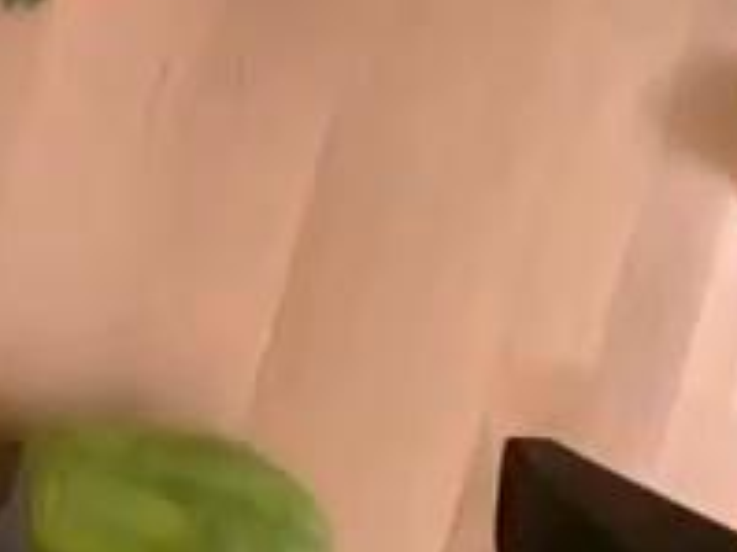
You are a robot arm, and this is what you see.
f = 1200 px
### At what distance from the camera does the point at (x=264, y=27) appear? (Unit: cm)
About 34 centimetres.

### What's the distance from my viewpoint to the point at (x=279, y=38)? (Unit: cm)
Close to 35 centimetres.

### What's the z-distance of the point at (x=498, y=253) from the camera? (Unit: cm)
41 centimetres from the camera.

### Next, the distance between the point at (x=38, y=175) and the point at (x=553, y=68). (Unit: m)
Somewhere around 0.19 metres.

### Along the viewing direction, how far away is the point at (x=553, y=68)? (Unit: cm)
About 42 centimetres from the camera.

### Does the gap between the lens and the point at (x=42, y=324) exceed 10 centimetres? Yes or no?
yes

